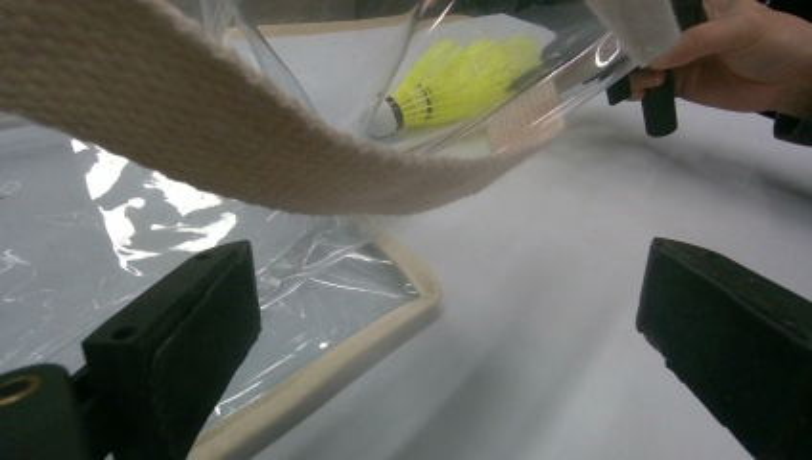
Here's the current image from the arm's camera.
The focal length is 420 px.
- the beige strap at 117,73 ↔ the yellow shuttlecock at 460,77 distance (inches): 11
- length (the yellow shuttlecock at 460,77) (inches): 5
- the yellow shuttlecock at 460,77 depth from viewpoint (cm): 30
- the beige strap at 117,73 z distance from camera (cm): 5
